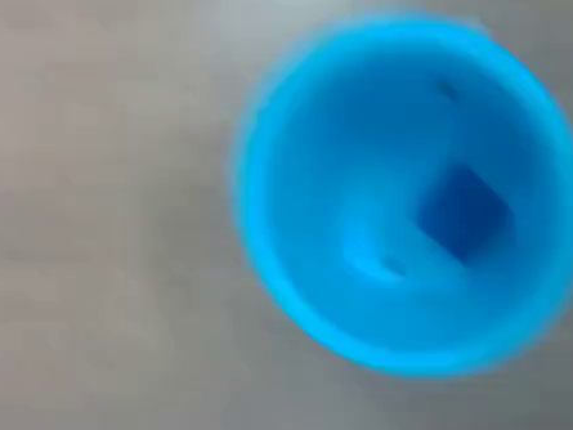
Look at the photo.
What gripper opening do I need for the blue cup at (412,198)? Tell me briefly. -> 9.9 cm wide.
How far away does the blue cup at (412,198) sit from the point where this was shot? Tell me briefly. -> Close to 29.1 cm.
